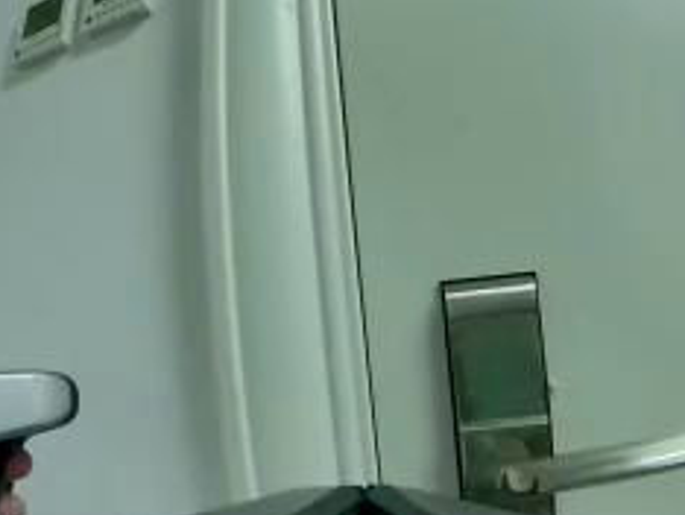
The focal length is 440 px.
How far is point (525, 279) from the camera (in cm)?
30.7
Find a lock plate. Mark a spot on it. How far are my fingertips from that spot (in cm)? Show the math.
Where the fingertips would meet: pixel (337, 481), depth ~ 10.7 cm
Lock plate: pixel (493, 376), depth ~ 30.3 cm
Ahead = object depth - fingertip depth = 30.3 - 10.7 = 19.6 cm
Right of the fingertips ~ 9.8 cm
Down from the fingertips ~ 2.0 cm
Distance = sqrt(ahead**2 + right**2 + down**2) = sqrt(19.6**2 + 9.8**2 + 2.0**2) = 22.0 cm
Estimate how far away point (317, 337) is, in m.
0.328
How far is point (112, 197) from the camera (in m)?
0.378
